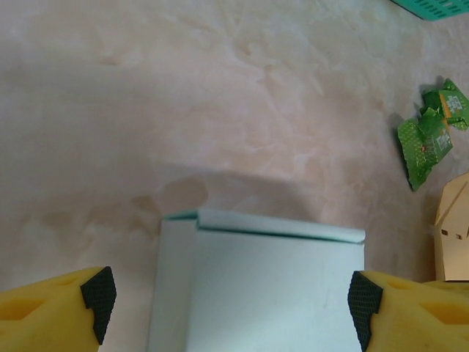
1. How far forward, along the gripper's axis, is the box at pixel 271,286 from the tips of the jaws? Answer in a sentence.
Along where the gripper points, the separation between its tips and the box at pixel 271,286 is 1.9cm.
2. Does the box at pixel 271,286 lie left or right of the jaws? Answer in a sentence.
To line up with the box at pixel 271,286, the gripper must shift right.
